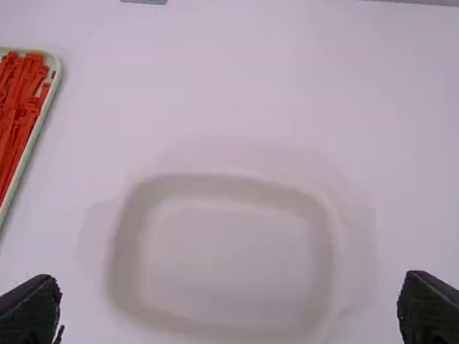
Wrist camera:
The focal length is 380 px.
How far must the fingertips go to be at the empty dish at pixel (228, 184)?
about 251 mm

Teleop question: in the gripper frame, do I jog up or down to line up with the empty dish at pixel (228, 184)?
down

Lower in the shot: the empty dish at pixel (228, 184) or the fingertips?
the fingertips

